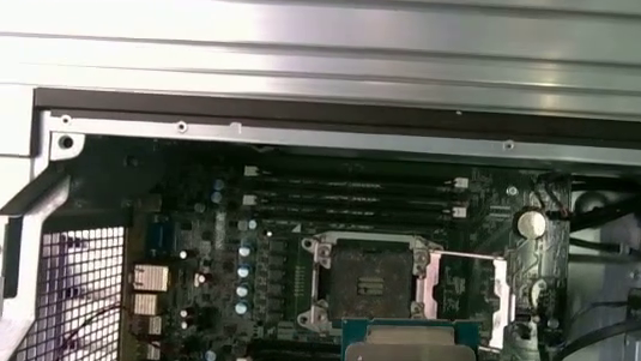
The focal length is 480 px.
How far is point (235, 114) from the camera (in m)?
0.199
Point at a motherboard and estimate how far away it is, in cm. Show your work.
Location: (272, 245)
Edge pixels: (134, 281), (565, 299)
Apparent span = √((565 - 134)² + (299 - 281)²) = 431 px
Real span ≈ 30.3 cm
Depth = focal length × real span / apparent span = 480 × 30.3 / 431 = 33.7 cm
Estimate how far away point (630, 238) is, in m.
0.362
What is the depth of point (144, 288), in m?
0.319
